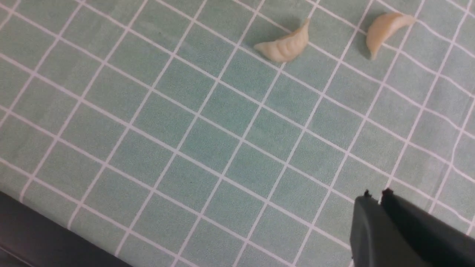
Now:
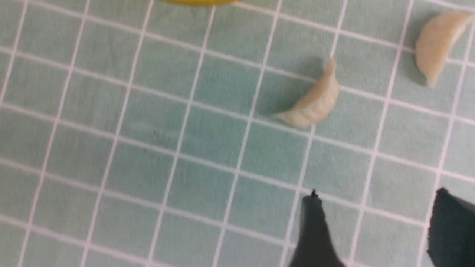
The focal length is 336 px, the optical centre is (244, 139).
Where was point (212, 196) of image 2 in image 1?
[193, 93]
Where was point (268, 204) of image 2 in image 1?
[235, 110]
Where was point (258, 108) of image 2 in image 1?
[245, 40]
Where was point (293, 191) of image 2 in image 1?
[257, 105]
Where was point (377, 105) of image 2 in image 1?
[332, 63]
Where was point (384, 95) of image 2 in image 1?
[339, 57]
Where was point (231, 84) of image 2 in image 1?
[230, 17]
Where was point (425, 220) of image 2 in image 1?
[347, 149]
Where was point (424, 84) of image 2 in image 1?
[368, 58]
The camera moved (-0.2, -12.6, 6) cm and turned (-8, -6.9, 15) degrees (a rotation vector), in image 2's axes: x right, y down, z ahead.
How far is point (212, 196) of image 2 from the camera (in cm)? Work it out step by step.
In image 1: (193, 93)
Lens distortion: small
With the camera's turn undone = (193, 93) rotated by (8, 6.9, -15) degrees = (216, 55)
Parallax in y = 55 - 196 = -141 px
Pixels from centre = 55 - 139 = -84 px
Depth = (focal length · move down - pixels from centre · move ahead) / parallax = (336 · (-12.6) - (-84) · 6) / (-141) = (-4233.6 - (-504)) / (-141) = -3729.6 / (-141) = 26.5 cm
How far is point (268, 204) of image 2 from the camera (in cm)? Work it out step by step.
In image 1: (235, 110)
Lens distortion: small
With the camera's turn undone = (235, 110) rotated by (8, 6.9, -15) degrees = (262, 60)
Parallax in y = 60 - 204 = -144 px
Pixels from centre = 60 - 139 = -79 px
Depth = (focal length · move down - pixels from centre · move ahead) / parallax = (336 · (-12.6) - (-79) · 6) / (-144) = (-4233.6 - (-474)) / (-144) = -3759.6 / (-144) = 26.1 cm
